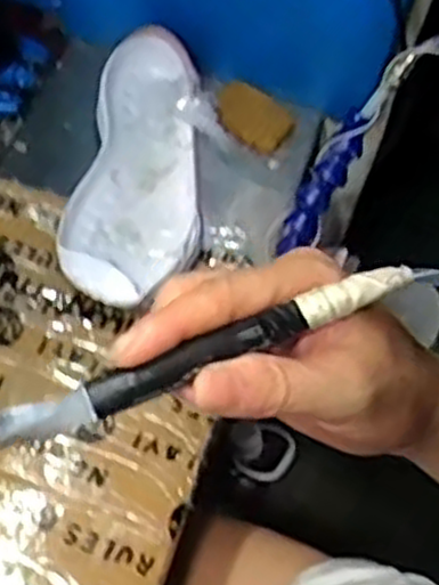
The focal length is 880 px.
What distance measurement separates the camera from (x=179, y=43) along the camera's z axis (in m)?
0.705

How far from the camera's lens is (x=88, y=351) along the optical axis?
2.020 feet

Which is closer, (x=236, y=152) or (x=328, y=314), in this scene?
(x=328, y=314)

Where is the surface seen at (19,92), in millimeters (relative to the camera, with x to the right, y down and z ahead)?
(-182, -182, 787)

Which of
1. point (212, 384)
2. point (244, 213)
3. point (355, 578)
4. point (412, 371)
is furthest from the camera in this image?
point (244, 213)

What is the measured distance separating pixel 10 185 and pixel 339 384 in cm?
42.0

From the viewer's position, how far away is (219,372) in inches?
12.21

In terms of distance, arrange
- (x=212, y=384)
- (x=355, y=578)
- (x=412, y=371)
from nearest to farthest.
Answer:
(x=212, y=384) → (x=412, y=371) → (x=355, y=578)

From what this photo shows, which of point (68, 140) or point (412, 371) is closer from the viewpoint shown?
point (412, 371)

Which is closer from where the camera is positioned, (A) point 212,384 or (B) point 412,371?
(A) point 212,384

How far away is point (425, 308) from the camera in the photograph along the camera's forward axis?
72.5 centimetres

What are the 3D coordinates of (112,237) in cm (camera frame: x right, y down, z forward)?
(-7.9, -4.0, 64.0)

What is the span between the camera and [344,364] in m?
0.332

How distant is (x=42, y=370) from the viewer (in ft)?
1.967

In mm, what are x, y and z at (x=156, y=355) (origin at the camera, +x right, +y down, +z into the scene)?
(-22, 22, 307)

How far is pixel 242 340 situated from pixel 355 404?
0.049 m

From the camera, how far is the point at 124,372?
0.309 meters

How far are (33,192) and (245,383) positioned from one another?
405mm

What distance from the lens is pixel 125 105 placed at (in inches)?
27.69

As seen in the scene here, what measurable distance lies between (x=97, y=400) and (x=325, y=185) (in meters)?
0.333

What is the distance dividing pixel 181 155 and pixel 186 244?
0.085 metres

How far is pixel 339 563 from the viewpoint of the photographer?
64.3 centimetres

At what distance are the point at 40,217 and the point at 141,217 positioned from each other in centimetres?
7.8
